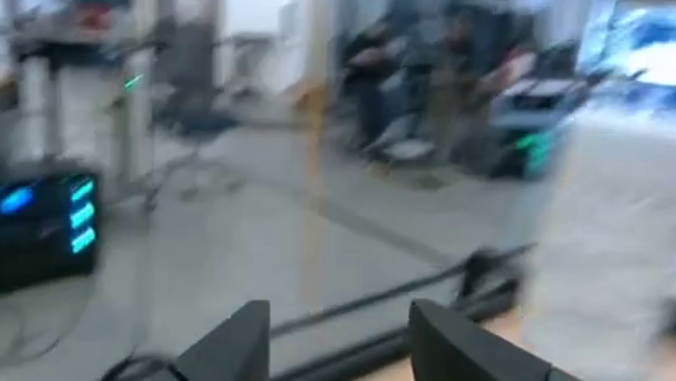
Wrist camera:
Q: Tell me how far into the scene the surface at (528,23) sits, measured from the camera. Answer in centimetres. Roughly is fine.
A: Looks like 482 centimetres.
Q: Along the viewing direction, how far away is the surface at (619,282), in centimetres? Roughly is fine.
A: Estimated at 41 centimetres.
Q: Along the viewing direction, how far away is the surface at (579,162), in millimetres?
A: It's 418 millimetres away.
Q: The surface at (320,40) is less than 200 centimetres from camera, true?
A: No.
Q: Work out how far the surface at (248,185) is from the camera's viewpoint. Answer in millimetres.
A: The surface at (248,185) sits about 3793 millimetres away.
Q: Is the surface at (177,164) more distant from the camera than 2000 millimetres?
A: Yes.
